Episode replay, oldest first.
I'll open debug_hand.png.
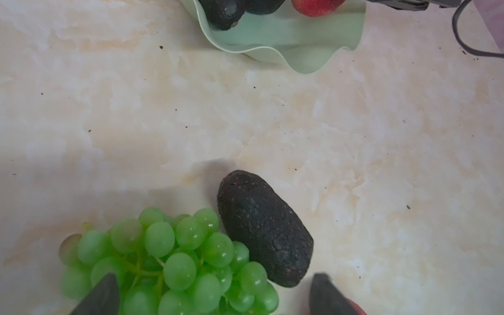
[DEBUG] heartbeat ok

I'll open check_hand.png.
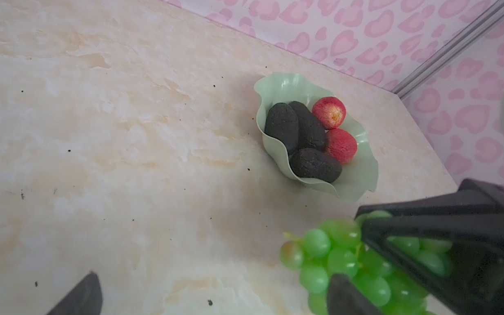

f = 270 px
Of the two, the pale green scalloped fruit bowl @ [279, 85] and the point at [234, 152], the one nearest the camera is the point at [234, 152].
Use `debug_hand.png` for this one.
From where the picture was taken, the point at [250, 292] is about 7.1in away.
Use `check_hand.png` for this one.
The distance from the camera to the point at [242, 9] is 24.0in.
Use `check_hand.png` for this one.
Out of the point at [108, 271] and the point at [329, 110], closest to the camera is the point at [108, 271].
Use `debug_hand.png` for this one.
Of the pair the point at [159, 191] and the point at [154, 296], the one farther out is the point at [159, 191].
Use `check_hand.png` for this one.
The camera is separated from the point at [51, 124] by 10.9in.
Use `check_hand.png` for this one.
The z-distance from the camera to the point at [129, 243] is 10.4in.
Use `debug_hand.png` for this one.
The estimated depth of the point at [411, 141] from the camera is 14.5in.
